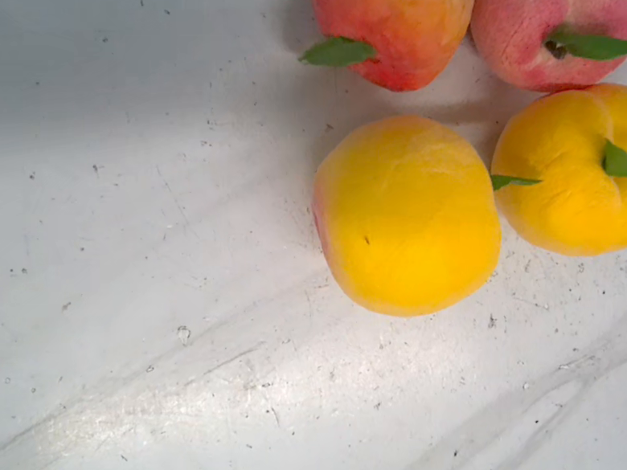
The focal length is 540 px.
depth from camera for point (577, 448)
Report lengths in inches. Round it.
12 inches
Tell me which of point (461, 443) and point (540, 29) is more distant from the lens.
Point (461, 443)
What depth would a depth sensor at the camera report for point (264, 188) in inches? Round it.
10 inches
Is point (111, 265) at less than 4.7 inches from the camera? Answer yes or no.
No
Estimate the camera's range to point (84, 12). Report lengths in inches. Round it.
9 inches
